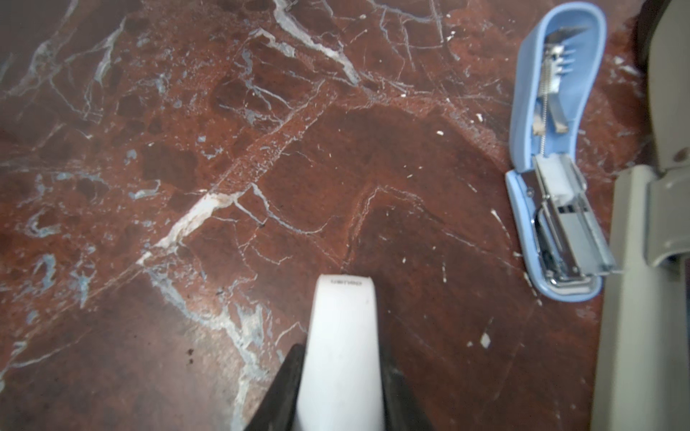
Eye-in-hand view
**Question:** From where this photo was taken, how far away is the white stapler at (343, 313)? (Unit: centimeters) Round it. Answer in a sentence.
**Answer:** The white stapler at (343, 313) sits 8 cm from the camera.

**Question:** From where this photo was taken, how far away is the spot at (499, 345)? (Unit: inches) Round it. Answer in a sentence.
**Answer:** The distance from the camera to the spot at (499, 345) is 4 in.

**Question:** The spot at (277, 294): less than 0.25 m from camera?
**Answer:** Yes

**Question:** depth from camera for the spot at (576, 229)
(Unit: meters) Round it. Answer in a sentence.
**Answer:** From the lens, the spot at (576, 229) is about 0.10 m away.

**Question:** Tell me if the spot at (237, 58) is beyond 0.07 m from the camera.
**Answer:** Yes

